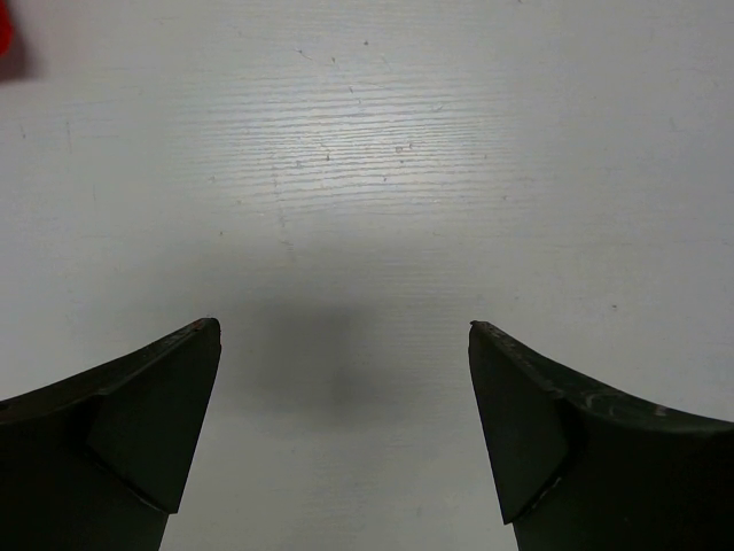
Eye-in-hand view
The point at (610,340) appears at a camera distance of 0.292 metres.
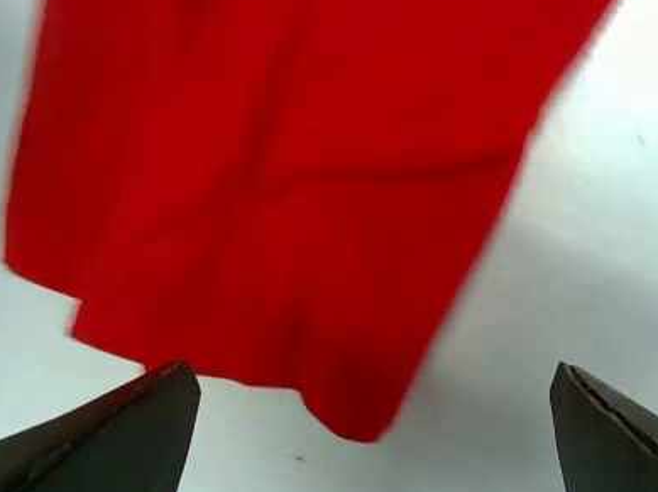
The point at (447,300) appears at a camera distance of 0.240 metres.
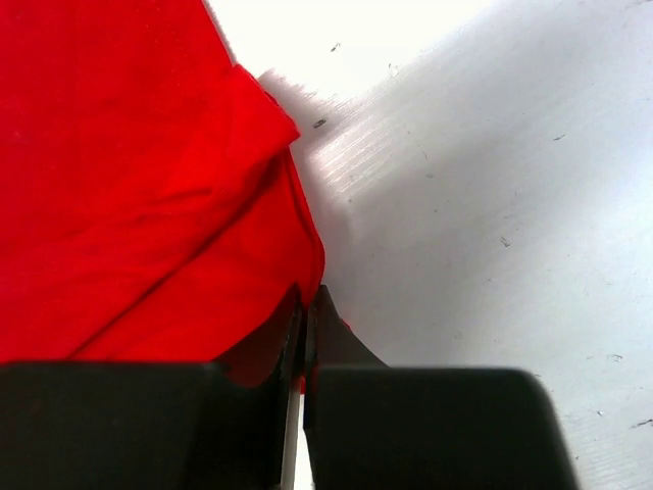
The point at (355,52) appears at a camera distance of 0.117 metres.
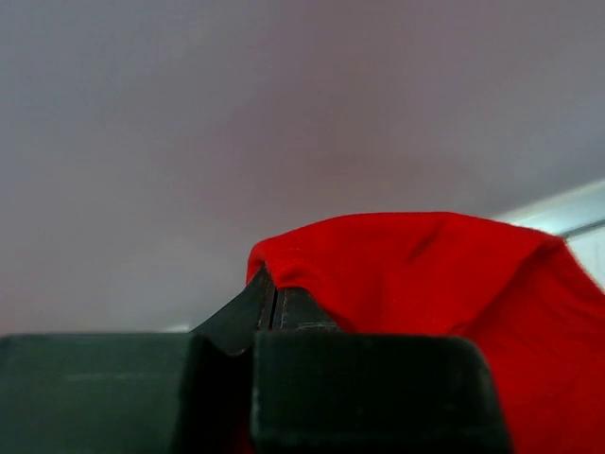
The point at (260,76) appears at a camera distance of 0.145 metres.
